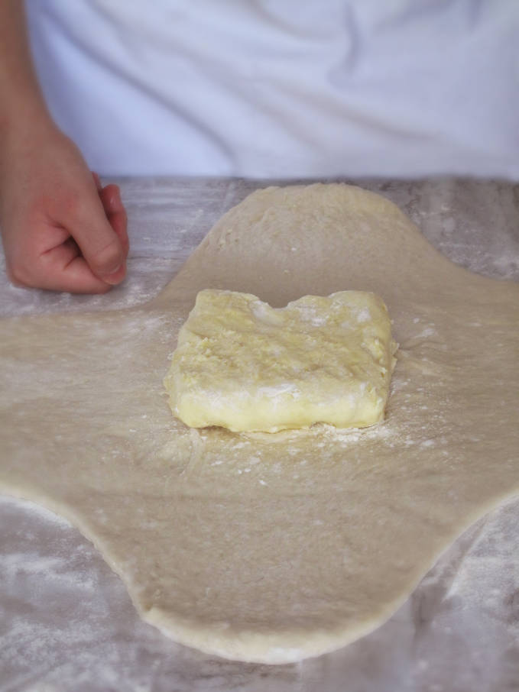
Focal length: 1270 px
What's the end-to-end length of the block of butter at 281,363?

16 cm

